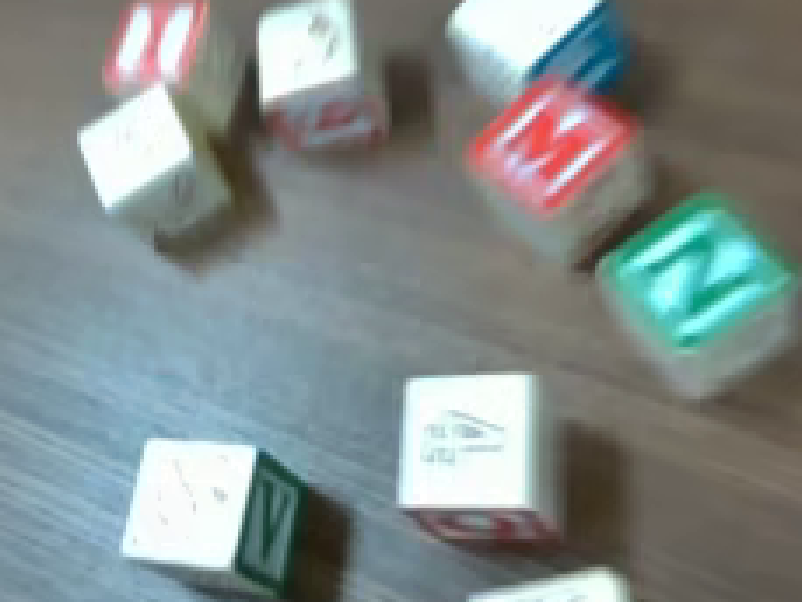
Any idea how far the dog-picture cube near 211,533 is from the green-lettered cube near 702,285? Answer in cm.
It comes to 12.2 cm.
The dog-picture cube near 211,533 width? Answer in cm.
Roughly 4.0 cm.
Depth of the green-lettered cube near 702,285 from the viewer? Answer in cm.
The green-lettered cube near 702,285 sits about 24.3 cm away.
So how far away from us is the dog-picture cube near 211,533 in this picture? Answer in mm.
259 mm from the camera.
